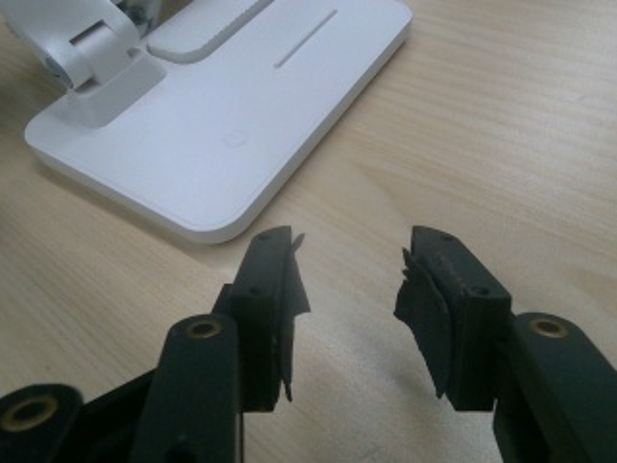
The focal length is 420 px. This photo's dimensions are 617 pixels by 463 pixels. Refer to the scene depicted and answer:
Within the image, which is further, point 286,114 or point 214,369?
point 286,114

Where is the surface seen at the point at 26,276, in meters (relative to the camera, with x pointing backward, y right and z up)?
(-0.162, -0.109, -0.017)

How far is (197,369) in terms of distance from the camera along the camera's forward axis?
0.061m

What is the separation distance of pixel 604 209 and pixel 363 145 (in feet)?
0.305

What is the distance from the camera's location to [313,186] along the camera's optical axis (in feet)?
0.558

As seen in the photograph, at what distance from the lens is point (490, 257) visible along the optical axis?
0.141 m

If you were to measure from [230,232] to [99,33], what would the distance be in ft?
0.344

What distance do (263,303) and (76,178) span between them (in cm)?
14.0

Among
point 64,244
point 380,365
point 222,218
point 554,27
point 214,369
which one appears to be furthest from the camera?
point 554,27

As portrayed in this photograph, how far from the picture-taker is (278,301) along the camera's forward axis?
7.8 cm

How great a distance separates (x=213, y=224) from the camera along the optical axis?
148 mm

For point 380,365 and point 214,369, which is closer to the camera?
point 214,369

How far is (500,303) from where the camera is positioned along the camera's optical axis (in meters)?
0.063

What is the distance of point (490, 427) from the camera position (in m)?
0.111

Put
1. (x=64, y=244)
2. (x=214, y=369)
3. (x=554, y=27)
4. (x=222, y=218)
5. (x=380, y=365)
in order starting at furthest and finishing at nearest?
(x=554, y=27)
(x=64, y=244)
(x=222, y=218)
(x=380, y=365)
(x=214, y=369)

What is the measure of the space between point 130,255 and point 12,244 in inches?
2.17

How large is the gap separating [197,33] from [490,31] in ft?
0.504

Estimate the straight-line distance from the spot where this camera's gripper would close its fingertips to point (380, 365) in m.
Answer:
0.038

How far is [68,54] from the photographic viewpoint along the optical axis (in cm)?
16.7

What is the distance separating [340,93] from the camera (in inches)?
7.22

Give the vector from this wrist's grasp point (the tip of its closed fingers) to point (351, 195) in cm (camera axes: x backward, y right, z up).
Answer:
(-5.3, 0.7, 2.0)

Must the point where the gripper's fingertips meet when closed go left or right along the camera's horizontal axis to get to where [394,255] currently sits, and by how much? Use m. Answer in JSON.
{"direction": "right", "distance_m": 0.020}

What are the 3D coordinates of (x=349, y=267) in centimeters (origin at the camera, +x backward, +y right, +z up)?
(-14.6, 1.4, -1.2)

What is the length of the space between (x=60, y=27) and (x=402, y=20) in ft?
0.514

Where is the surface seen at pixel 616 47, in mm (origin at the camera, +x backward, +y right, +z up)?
(-200, 149, 89)

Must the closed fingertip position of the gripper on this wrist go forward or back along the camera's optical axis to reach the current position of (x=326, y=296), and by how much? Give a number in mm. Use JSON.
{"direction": "forward", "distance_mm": 28}
